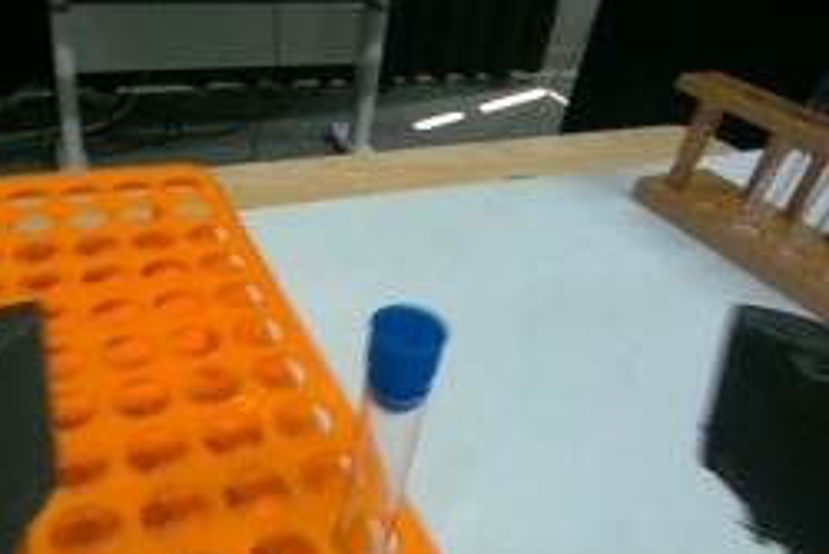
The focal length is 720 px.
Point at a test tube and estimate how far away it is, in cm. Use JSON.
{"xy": [406, 330], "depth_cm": 15.0}
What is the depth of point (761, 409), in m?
0.08
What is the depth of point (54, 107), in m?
2.05
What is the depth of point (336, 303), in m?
0.35
